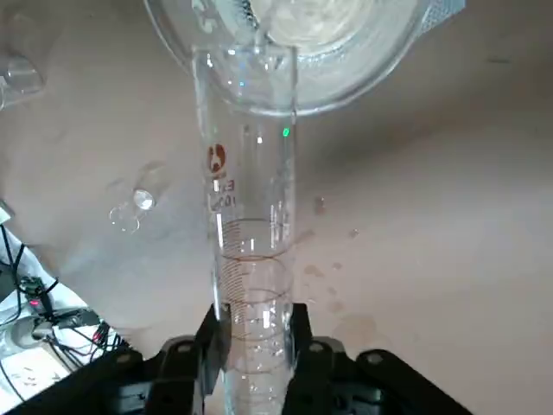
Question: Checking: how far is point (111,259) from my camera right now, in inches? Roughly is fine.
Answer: Around 21 in.

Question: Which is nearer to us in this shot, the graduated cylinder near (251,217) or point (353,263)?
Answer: The graduated cylinder near (251,217) sits closer.

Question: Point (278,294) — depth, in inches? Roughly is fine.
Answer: Roughly 5 in.

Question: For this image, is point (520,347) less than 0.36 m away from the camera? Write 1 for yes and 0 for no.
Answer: 0

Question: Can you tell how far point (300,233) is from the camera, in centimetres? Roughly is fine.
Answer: The camera is 45 cm from point (300,233).

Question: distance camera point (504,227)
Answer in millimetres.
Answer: It's about 405 mm away.

